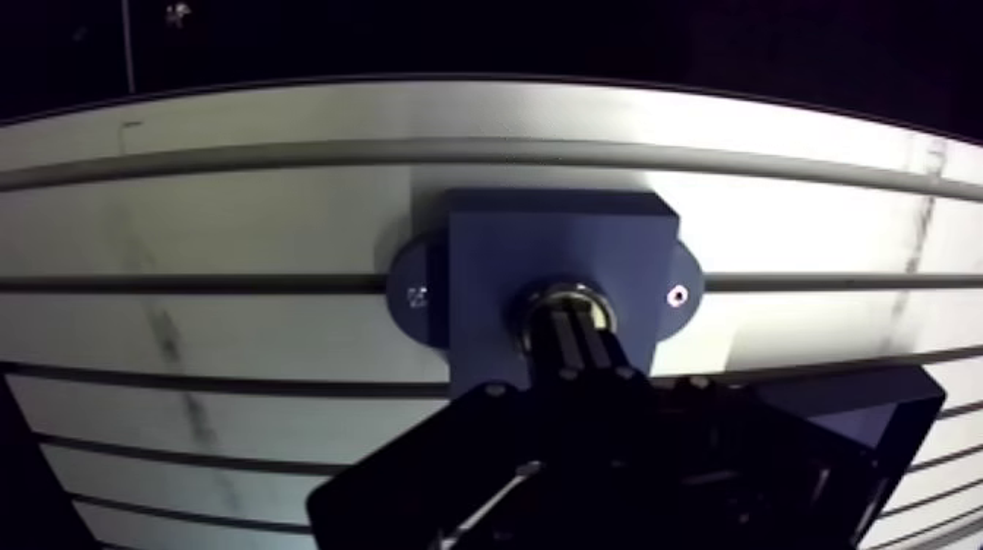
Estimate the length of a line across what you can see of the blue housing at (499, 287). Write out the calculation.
Real size ~ 11.6 cm
Opposite edges: (386, 301), (698, 263)
Size in pixels = sqrt((698 - 386)**2 + (301 - 263)**2) = 314 px
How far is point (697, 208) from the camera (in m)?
0.197
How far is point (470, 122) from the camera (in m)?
0.180
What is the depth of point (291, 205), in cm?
19.1
